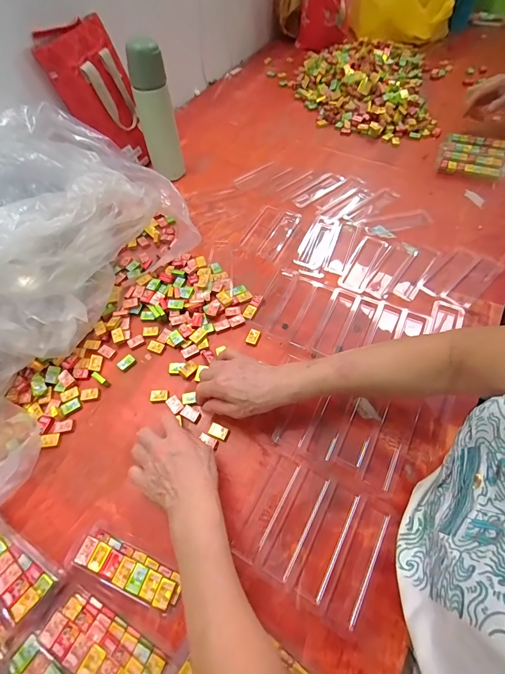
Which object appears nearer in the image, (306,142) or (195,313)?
(195,313)

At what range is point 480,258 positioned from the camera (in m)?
0.590

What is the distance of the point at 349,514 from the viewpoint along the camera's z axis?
1.279 feet

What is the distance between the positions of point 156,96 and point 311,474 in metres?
0.703

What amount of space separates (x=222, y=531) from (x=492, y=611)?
215 mm

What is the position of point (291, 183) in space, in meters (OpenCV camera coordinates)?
(0.088, -0.344, 0.721)

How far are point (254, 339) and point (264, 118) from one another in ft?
2.292

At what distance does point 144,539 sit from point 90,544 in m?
0.060

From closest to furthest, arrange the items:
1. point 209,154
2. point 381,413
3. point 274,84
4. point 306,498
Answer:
1. point 306,498
2. point 381,413
3. point 209,154
4. point 274,84

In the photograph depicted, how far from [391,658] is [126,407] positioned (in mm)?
425

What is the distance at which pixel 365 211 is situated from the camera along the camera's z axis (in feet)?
2.167

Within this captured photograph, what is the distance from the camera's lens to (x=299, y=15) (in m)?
1.004

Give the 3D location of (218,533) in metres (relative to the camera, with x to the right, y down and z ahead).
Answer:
(-0.033, 0.192, 0.314)

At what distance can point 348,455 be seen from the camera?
1.388 ft

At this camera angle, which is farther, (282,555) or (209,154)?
(209,154)

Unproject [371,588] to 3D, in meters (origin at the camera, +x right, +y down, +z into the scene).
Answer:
(0.130, 0.274, 0.352)

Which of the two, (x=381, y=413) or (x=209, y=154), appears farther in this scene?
(x=209, y=154)

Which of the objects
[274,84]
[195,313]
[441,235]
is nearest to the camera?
[195,313]

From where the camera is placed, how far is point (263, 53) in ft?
3.468

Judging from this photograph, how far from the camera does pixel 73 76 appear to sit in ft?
1.947

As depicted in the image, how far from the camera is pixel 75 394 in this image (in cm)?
48.4

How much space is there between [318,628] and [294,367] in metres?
0.275

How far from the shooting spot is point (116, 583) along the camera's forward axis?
35.4 cm
